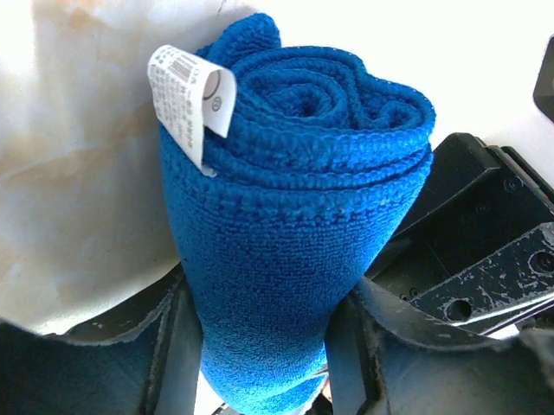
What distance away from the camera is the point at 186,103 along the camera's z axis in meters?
0.070

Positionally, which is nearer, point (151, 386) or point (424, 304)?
point (151, 386)

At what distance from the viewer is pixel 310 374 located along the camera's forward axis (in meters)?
0.130

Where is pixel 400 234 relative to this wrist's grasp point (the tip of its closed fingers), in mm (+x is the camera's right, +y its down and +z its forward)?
(67, -6, 38)

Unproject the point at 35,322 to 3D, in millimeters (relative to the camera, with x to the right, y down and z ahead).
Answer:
(-66, 31, 99)

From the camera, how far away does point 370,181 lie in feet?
0.251

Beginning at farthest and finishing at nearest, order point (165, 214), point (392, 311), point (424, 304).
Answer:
point (424, 304) → point (165, 214) → point (392, 311)

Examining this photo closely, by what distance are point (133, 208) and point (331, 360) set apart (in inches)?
2.91

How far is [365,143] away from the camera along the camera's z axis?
72 millimetres

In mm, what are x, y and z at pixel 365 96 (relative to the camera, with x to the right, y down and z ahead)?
(22, -28, 95)

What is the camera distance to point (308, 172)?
73mm

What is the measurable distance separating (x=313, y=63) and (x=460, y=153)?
0.096 metres

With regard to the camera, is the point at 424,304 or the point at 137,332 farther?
the point at 424,304

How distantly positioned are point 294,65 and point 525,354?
8.1 centimetres

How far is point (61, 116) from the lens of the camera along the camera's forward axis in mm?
77

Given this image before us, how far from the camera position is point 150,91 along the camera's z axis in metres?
0.093

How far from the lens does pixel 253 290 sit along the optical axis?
0.297ft

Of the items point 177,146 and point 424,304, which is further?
point 424,304

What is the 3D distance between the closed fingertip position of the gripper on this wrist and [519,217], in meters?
0.106

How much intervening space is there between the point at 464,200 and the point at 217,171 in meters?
0.134

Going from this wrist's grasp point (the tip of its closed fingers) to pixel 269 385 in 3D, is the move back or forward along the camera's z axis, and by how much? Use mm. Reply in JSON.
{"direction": "back", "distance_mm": 23}

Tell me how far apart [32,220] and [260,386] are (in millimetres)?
88

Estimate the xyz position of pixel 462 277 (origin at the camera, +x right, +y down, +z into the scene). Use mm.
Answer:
(72, 27, 147)

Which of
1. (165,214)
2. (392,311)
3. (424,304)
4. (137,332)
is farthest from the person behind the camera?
(424,304)

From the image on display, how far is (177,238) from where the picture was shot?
0.311 feet

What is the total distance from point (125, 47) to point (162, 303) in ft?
0.194

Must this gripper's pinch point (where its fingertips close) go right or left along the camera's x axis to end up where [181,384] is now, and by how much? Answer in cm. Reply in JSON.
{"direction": "left", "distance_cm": 1.8}
